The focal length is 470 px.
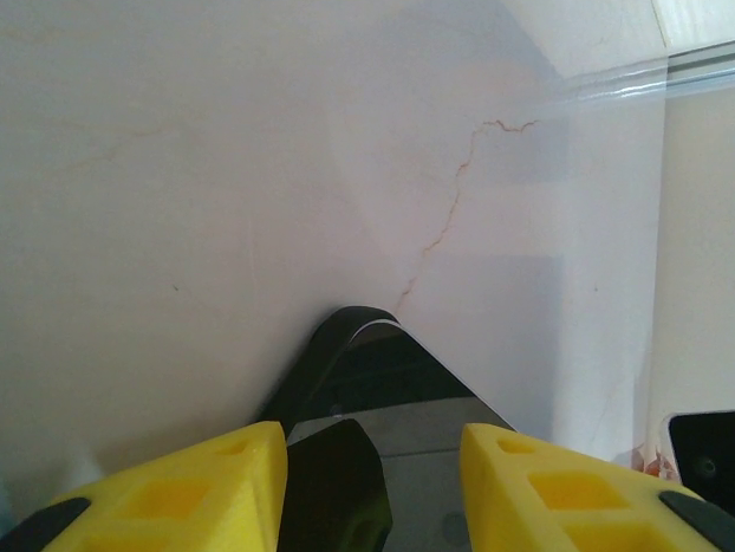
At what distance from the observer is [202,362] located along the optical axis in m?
0.095

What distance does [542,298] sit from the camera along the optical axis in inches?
9.83

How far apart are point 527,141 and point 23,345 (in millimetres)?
215

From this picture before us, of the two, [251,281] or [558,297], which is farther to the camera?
[558,297]

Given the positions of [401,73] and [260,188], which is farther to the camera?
[401,73]

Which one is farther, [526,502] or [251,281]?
[251,281]

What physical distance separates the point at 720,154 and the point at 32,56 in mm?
686

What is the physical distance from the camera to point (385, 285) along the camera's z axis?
5.58 inches

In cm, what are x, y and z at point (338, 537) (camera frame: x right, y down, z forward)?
(-0.7, 6.6, 11.7)

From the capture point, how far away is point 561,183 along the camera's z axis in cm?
26.7

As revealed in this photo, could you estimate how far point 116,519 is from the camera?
0.193 feet

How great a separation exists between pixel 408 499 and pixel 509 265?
120 millimetres

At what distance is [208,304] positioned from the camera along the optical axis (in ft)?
0.312

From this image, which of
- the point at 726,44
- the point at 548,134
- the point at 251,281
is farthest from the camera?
the point at 726,44

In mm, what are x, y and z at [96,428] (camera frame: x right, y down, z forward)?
(-47, 26, 79)

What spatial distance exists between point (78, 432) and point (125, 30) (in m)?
0.070

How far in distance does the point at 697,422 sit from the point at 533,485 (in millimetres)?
170

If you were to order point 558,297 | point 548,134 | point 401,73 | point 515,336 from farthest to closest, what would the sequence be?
point 558,297
point 548,134
point 515,336
point 401,73

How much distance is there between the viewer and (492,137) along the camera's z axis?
0.635ft

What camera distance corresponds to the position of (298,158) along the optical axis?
4.41 inches

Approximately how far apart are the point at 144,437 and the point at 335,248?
62 millimetres

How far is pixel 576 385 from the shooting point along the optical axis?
0.307 m

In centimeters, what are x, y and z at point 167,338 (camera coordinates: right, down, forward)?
(-3.8, 1.2, 8.8)
